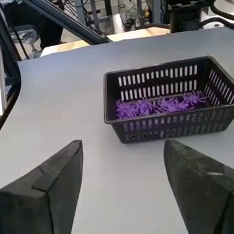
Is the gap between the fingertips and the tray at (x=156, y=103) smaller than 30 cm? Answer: yes
